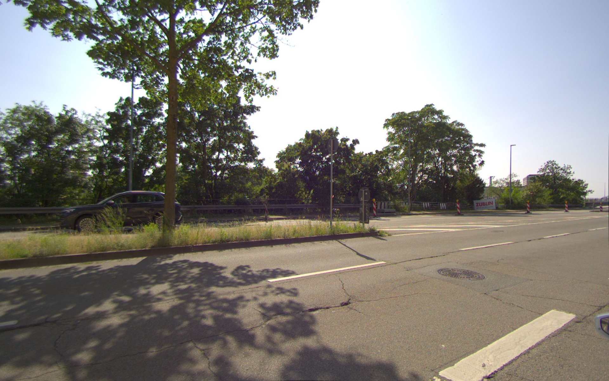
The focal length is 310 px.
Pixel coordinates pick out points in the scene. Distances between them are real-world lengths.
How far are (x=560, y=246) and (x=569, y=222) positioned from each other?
35.2 feet

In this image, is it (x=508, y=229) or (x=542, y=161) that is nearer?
(x=508, y=229)

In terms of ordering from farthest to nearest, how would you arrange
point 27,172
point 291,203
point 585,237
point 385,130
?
1. point 385,130
2. point 291,203
3. point 27,172
4. point 585,237

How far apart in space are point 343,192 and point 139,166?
73.8ft

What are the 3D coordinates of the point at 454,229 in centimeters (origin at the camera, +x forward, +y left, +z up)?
(1246, -590, -141)

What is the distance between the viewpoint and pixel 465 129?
149 ft

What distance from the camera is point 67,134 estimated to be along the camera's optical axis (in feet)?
60.8

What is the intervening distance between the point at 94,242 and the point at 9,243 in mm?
1415

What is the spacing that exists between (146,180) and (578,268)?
22069 millimetres

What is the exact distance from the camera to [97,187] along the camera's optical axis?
21580 millimetres

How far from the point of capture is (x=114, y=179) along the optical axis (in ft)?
72.9

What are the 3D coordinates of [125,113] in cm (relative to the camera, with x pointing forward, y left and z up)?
(1982, 1152, 484)

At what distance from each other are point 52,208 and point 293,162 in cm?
1932

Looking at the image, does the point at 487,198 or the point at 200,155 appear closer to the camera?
the point at 200,155

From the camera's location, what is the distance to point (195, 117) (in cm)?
2590

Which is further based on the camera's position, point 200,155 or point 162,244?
point 200,155

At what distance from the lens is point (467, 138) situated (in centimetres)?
4512

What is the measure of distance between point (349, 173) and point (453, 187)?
83.3 feet

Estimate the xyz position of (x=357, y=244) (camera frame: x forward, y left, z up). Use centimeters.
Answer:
(838, -135, -134)

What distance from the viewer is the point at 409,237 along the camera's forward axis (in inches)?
386

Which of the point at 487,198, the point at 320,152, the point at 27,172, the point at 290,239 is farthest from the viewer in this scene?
the point at 487,198

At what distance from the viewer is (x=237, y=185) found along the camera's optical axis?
981 inches

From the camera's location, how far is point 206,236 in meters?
8.03
